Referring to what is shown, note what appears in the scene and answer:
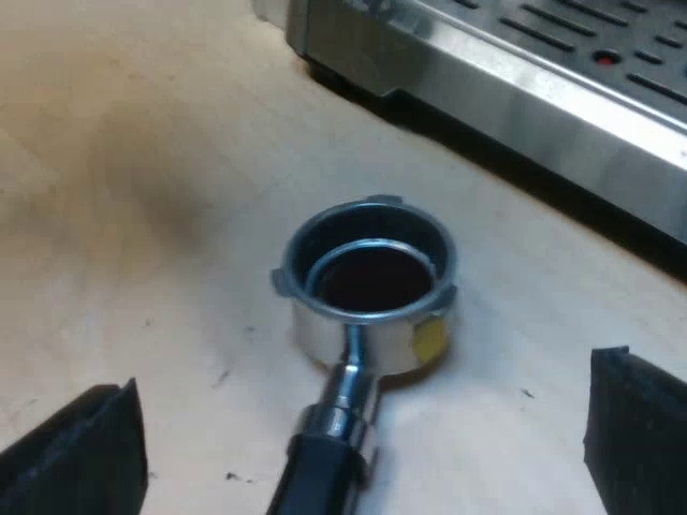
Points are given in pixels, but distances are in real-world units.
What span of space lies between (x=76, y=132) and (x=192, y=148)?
0.063 m

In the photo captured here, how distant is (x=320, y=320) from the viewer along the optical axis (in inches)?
8.29

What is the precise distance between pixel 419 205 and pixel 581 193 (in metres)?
0.069

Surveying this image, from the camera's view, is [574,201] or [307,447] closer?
[307,447]

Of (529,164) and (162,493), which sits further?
(529,164)

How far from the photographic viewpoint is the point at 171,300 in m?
0.265

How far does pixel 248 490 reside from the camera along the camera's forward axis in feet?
0.700

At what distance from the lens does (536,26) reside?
28.1 cm

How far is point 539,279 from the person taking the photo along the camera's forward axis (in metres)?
0.265

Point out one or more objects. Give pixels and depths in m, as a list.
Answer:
- machine [515,75]: 0.267 m

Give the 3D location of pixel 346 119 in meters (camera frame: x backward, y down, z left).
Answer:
(-0.336, -0.077, 0.004)

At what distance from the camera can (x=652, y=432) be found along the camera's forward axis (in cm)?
8.8

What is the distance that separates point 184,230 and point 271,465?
11.9 centimetres

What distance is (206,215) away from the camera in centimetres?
29.6

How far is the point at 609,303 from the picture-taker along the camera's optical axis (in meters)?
0.256

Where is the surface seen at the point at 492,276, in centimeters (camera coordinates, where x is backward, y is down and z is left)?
(-26.7, 0.3, -5.7)

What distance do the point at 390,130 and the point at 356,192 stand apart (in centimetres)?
4.8

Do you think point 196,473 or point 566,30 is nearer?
point 196,473
